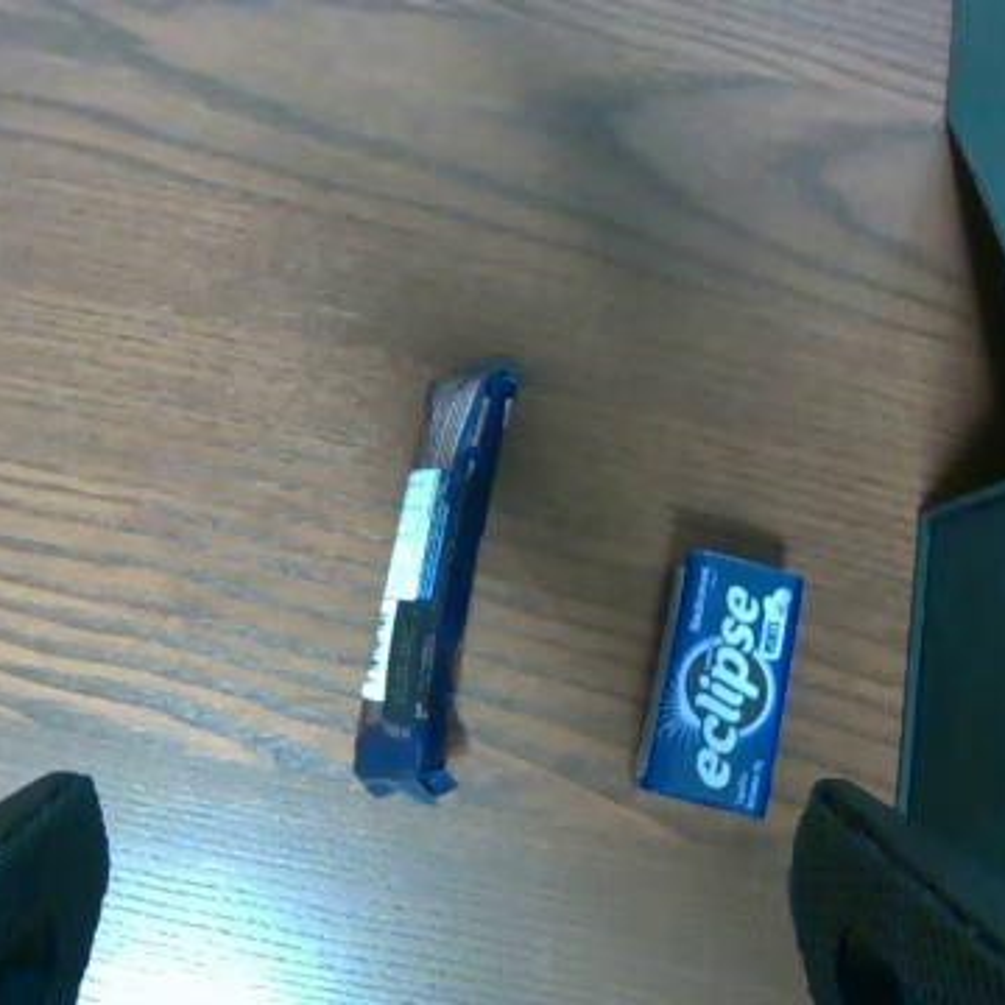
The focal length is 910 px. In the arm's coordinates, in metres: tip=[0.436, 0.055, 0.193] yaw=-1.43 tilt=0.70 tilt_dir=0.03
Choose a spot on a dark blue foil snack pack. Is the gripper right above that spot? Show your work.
Dark blue foil snack pack: pixel (408, 688)
Where the gripper would land: (383, 759)
Offset right in the image ≈ 0.007 m
Offset up in the image ≈ 0.021 m
Image right, in the arm's axes = (cos(yaw), sin(yaw)) = (cos(-1.43), sin(-1.43)) = (0.140, -0.990)
Image up, in the arm's axes = (-sin(yaw), cos(yaw)) = (0.990, 0.140)
Move = offset right × image right + offset up × image up = 0.007 × (0.140, -0.990) + 0.021 × (0.990, 0.140) = (0.022, -0.004) m
New position = tip + move = (0.436, 0.055) + (0.022, -0.004) = (0.458, 0.051) m
Distance to move = √(0.022² + (-0.004)²) = 0.022 m
Lined up (within 0.02 m)? 0.022 ≥ 0.02, so no
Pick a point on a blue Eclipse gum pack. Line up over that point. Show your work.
Blue Eclipse gum pack: pixel (710, 738)
Where the gripper would land: (383, 759)
Offset right in the image ≈ 0.099 m
Offset up in the image ≈ 0.007 m
Image right, in the arm's axes = (cos(yaw), sin(yaw)) = (cos(-1.43), sin(-1.43)) = (0.140, -0.990)
Image up, in the arm's axes = (-sin(yaw), cos(yaw)) = (0.990, 0.140)
Move = offset right × image right + offset up × image up = 0.099 × (0.140, -0.990) + 0.007 × (0.990, 0.140) = (0.021, -0.097) m
New position = tip + move = (0.436, 0.055) + (0.021, -0.097) = (0.457, -0.042) m
Distance to move = √(0.021² + (-0.097)²) = 0.099 m
Lined up already (within 0.02 m)? 0.099 ≥ 0.02, so no
